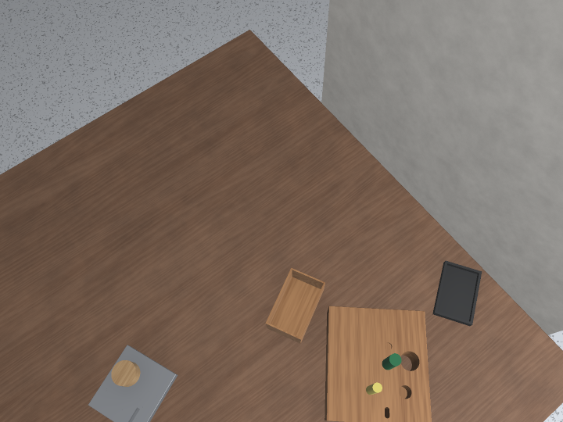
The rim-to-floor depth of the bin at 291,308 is 1.7 inches.
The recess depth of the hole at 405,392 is 1.2 inches.
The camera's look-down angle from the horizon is 66 degrees.
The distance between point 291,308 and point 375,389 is 8.4 inches.
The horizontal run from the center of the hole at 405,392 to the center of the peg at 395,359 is 1.8 inches.
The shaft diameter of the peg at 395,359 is 0.7 inches.
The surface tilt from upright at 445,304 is 90 degrees.
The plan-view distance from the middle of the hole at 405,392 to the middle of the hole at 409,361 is 1.8 inches.
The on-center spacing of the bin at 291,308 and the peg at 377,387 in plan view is 6.8 inches.
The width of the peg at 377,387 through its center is 0.5 inches.
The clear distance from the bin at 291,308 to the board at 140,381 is 6.4 inches.
